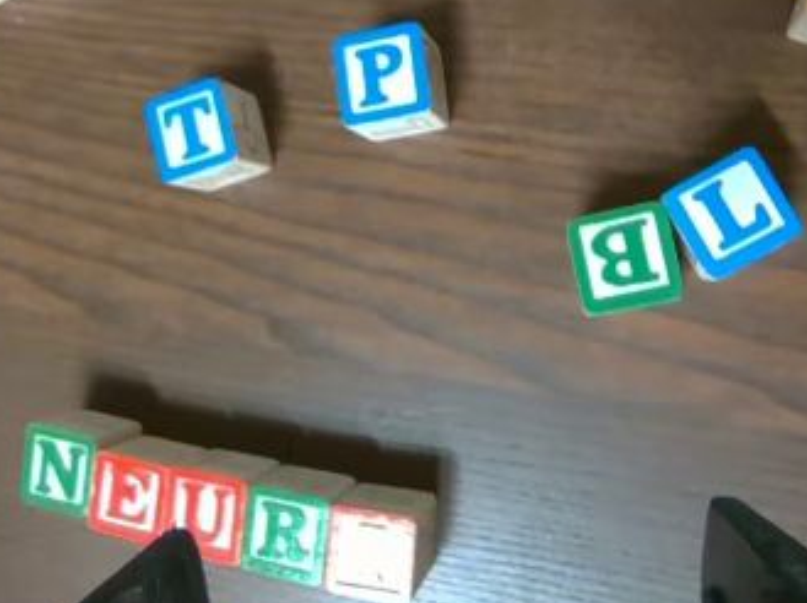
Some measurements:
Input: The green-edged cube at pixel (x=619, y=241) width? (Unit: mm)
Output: 30 millimeters.
